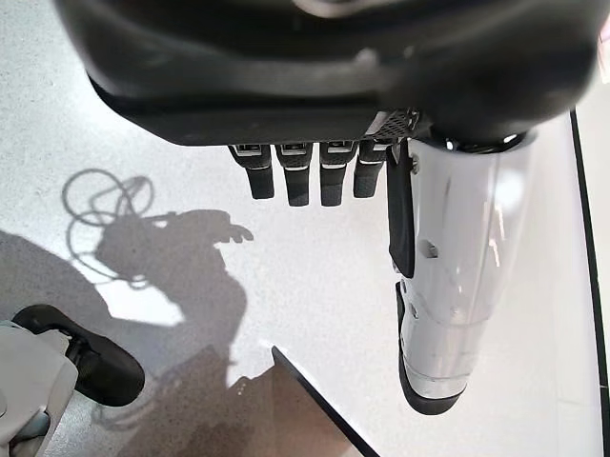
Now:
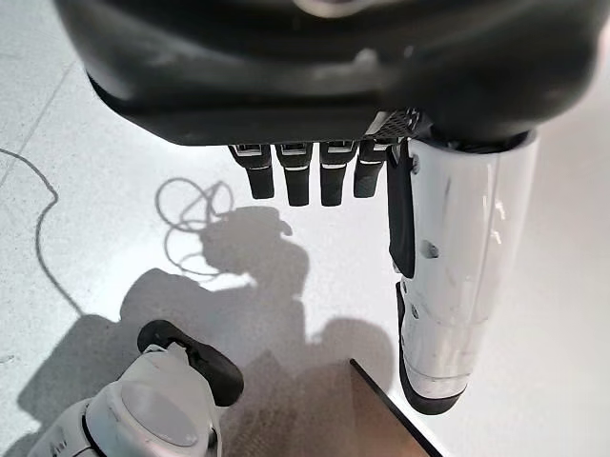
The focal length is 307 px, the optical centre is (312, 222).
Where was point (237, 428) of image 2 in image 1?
[138, 430]
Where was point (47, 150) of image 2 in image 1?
out of view
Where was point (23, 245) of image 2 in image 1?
out of view
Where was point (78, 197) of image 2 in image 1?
out of view
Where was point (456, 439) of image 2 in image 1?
[373, 423]
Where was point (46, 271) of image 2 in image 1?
out of view
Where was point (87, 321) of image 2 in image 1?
out of view
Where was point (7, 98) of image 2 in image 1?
out of view
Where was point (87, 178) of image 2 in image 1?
out of view
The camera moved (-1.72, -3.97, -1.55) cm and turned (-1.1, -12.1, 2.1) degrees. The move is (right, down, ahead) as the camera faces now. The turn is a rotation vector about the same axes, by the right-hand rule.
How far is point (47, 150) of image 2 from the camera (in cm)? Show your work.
In image 1: out of view, so can't triangulate
Estimated depth ≈ 46.4 cm
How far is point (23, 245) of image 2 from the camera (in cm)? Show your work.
In image 1: out of view, so can't triangulate
Estimated depth ≈ 43.3 cm
